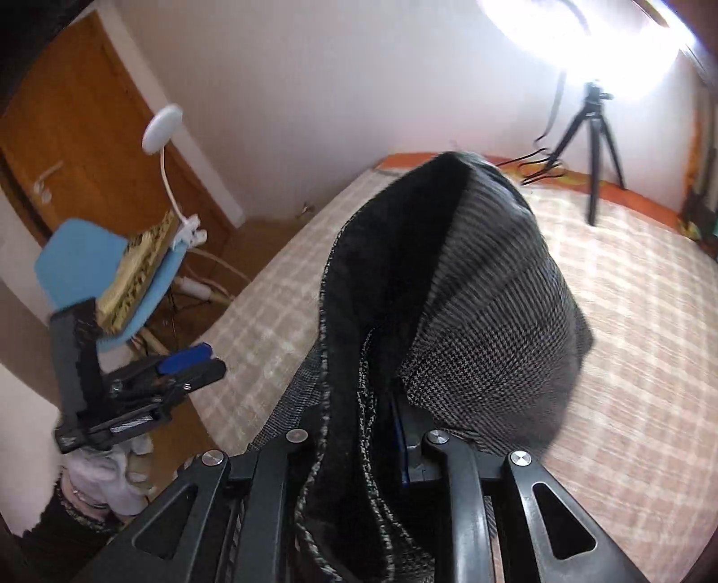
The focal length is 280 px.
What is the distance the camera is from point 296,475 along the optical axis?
0.07 meters

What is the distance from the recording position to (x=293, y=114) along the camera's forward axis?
0.65m

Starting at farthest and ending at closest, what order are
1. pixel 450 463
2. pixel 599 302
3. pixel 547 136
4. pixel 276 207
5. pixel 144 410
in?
pixel 276 207
pixel 547 136
pixel 599 302
pixel 144 410
pixel 450 463

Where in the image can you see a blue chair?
(89,278)

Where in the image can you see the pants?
(475, 297)

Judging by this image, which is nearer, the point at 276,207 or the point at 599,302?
the point at 599,302

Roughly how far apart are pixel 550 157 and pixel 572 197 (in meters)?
0.09

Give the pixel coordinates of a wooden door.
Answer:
(68, 133)

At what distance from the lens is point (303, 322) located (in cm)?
33.5

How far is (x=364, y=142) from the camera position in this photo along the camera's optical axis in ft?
2.01

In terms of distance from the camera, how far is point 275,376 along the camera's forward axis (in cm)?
30.0

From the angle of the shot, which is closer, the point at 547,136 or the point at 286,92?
the point at 547,136

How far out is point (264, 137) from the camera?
2.587ft

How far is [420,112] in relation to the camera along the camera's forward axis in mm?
451

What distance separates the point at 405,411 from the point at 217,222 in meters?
1.47

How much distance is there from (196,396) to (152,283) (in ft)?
1.22

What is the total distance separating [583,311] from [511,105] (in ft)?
1.22

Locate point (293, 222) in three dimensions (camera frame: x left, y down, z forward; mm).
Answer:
(307, -408, 1198)

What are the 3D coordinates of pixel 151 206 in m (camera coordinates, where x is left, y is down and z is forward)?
(0.911, -0.456, 0.887)

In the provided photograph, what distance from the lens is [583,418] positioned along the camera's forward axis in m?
0.16
